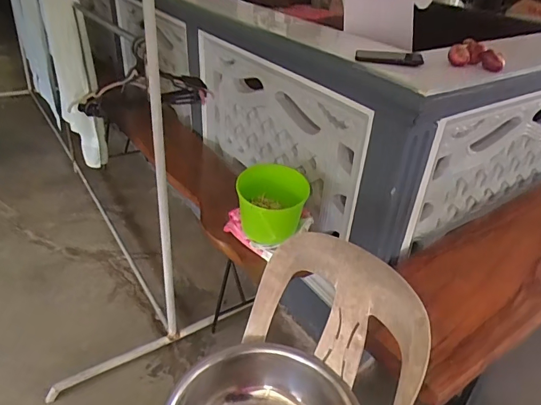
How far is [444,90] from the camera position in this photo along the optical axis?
0.91 metres

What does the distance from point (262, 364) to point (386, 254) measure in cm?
62.9

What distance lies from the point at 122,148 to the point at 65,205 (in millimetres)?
470

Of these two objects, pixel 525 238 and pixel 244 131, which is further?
pixel 244 131

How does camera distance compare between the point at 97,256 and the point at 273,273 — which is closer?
the point at 273,273

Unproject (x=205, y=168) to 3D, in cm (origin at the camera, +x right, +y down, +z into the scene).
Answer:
(-25.4, -13.3, 166.9)

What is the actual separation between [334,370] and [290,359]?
0.310ft

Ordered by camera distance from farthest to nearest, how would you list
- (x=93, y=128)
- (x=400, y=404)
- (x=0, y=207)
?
1. (x=0, y=207)
2. (x=93, y=128)
3. (x=400, y=404)

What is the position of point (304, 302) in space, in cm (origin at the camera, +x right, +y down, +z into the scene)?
(12.1, 35.8, 152.6)

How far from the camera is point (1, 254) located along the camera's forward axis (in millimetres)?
1799

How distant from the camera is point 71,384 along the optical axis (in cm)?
132.0

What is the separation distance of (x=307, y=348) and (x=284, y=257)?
2.455 ft

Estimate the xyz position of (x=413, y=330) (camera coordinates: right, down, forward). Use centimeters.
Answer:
(22.6, 20.1, 67.2)

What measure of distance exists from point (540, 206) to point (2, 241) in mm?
2106

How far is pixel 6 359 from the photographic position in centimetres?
139.0

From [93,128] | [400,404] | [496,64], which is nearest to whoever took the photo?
[400,404]

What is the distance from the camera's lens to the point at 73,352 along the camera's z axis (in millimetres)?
1434

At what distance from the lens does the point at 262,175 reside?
4.106 ft

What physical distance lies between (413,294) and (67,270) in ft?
4.85

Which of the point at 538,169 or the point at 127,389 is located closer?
the point at 127,389

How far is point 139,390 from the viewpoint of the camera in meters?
1.29

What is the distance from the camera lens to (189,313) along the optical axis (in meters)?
1.67

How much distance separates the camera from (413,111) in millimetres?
966
